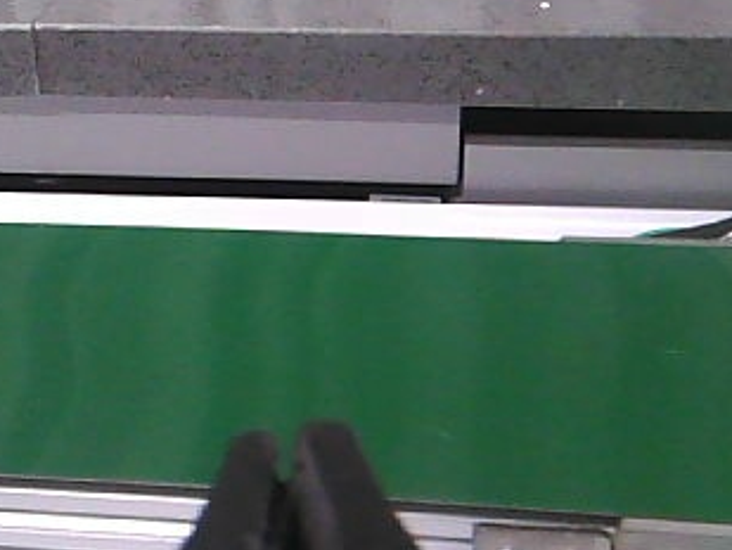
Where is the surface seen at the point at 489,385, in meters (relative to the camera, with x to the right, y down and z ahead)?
(0.036, 0.032, 0.353)

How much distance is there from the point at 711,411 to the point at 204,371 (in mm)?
148

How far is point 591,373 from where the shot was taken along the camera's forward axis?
361 mm

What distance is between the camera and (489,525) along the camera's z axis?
0.304m

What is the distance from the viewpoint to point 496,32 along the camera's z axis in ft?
1.914

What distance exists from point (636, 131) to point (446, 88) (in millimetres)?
108

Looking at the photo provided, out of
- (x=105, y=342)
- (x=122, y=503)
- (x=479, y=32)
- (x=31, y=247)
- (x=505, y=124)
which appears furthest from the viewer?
(x=505, y=124)

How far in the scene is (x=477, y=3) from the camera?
629 mm

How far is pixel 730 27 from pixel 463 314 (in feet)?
0.925

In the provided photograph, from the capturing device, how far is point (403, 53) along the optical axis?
23.00 inches

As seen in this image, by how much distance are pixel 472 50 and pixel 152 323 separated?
10.57 inches

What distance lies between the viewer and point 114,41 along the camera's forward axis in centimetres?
58.7

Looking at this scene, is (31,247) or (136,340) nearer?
(136,340)

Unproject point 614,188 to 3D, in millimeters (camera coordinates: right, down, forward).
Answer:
(133, -47, 636)

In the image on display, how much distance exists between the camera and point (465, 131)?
62.5 centimetres

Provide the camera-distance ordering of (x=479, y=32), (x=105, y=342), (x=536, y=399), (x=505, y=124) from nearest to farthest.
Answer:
(x=536, y=399) → (x=105, y=342) → (x=479, y=32) → (x=505, y=124)

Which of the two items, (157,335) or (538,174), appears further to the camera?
(538,174)

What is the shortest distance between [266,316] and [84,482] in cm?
9.5

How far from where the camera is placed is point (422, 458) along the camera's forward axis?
32.1 centimetres

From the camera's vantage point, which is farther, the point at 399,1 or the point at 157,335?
the point at 399,1

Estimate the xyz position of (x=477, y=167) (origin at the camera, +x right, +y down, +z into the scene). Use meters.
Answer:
(0.060, -0.058, 0.634)

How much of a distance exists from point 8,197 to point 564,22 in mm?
310

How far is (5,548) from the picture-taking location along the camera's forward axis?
31.8cm
